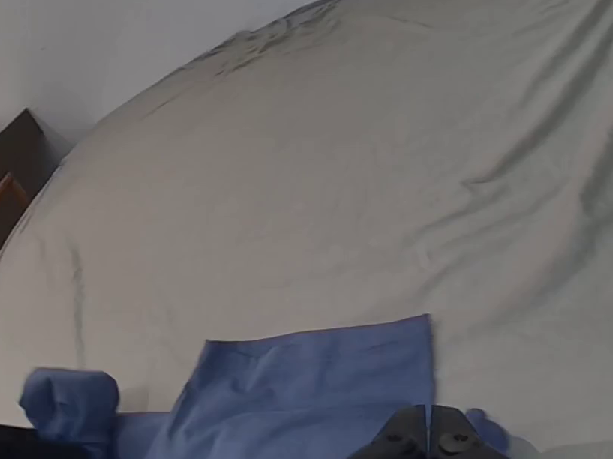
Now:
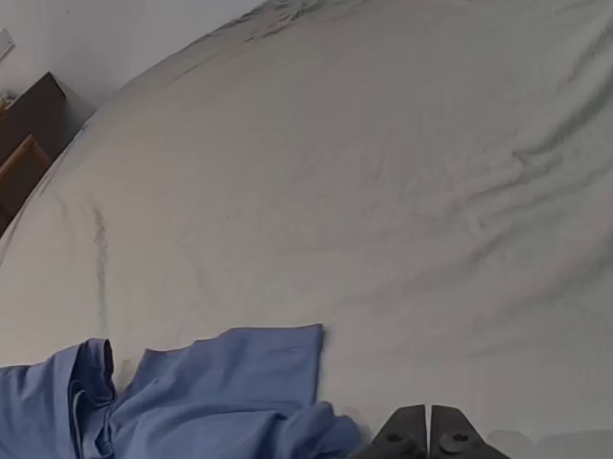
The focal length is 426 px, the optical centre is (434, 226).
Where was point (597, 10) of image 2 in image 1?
[553, 30]
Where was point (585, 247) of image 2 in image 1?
[530, 273]
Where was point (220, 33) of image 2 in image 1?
[192, 66]
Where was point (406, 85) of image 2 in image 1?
[364, 117]
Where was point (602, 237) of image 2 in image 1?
[546, 263]
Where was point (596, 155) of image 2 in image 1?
[543, 180]
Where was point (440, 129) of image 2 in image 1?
[394, 161]
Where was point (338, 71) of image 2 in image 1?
[301, 104]
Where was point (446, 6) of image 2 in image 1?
[407, 33]
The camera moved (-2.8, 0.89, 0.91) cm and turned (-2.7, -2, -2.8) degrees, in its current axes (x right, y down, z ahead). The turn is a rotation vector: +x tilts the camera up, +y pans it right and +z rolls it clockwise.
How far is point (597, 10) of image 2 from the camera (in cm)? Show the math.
Same point in image 1: (553, 30)
Lens distortion: too large to triangulate
Depth by eye ~ 53.5 cm
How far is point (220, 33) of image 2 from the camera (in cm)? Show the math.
Same point in image 1: (192, 66)
Lens distortion: too large to triangulate
Depth by eye ~ 119.8 cm
